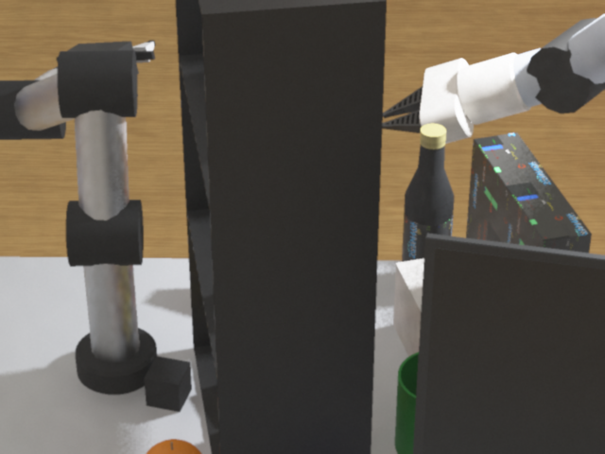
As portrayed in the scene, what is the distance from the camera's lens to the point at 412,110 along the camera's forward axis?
1.952 m

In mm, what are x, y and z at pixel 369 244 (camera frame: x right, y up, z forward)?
(62, -16, 1425)

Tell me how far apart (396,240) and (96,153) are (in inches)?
73.90

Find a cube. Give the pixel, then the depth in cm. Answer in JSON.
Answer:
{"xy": [167, 383], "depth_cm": 173.4}

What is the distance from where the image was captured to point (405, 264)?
6.000 feet

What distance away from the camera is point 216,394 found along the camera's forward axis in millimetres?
1770

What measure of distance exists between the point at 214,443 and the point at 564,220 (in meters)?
0.458

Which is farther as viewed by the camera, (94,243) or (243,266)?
(94,243)

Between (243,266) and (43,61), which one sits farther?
(43,61)

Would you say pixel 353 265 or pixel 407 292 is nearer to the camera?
pixel 353 265

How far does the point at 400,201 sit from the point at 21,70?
1.160 m

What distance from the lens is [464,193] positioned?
362.7 centimetres

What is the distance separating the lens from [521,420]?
137.5cm

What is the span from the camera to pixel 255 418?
1.524 meters

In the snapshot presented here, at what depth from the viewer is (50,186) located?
11.975ft

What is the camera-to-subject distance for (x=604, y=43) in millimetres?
1713

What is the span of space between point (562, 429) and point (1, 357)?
2.462 ft

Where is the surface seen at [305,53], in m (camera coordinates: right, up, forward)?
(0.003, 0.146, 1.299)
